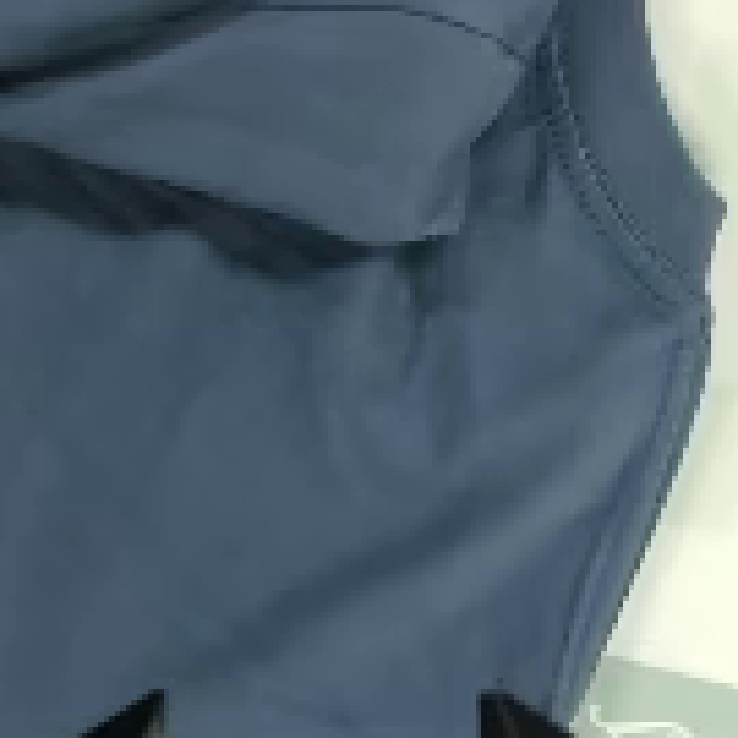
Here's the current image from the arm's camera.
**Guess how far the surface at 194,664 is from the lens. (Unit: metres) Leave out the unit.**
0.357

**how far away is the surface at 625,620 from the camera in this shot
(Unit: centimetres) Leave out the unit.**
34.1

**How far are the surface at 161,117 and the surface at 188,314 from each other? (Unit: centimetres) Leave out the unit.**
5.5

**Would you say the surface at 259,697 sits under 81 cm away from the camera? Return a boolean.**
True

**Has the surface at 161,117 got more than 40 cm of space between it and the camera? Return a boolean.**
False

